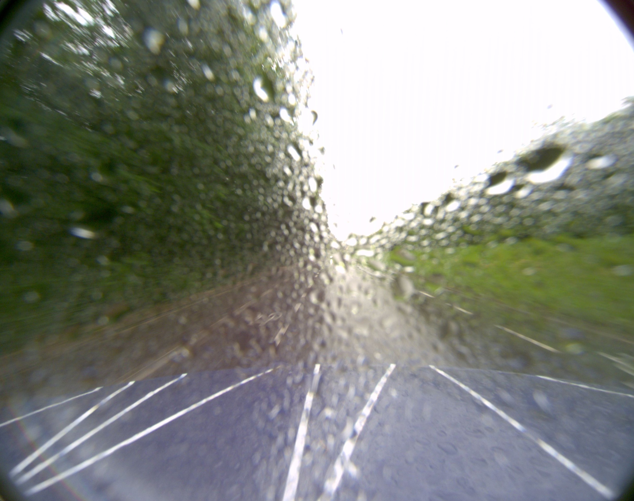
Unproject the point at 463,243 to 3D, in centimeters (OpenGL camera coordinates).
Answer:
(920, 62, -1412)

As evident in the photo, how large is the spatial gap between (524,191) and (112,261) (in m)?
14.2

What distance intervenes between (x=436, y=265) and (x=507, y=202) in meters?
4.43

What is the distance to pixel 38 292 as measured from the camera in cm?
356

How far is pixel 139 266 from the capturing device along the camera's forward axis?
17.1 feet

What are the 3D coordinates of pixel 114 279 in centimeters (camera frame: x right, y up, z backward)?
(-400, -52, -437)

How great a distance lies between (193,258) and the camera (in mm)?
7309

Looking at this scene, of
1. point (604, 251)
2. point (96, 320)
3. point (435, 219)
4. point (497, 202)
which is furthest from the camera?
point (435, 219)

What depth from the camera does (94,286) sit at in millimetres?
4347

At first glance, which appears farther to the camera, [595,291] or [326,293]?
[326,293]

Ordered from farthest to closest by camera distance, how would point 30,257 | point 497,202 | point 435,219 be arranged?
point 435,219 → point 497,202 → point 30,257

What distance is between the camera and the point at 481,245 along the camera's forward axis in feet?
44.2

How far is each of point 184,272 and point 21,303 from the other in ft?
12.6

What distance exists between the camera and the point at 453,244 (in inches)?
593

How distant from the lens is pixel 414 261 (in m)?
16.3

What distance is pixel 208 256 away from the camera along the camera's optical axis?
314 inches

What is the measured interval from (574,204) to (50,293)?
13653mm

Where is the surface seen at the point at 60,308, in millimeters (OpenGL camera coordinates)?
(-4343, -931, -3749)

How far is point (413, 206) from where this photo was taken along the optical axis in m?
21.1

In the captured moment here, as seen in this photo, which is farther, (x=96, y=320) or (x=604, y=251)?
(x=604, y=251)

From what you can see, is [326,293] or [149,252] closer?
[149,252]

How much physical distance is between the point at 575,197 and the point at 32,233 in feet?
48.4

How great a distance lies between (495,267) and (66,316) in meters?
11.6
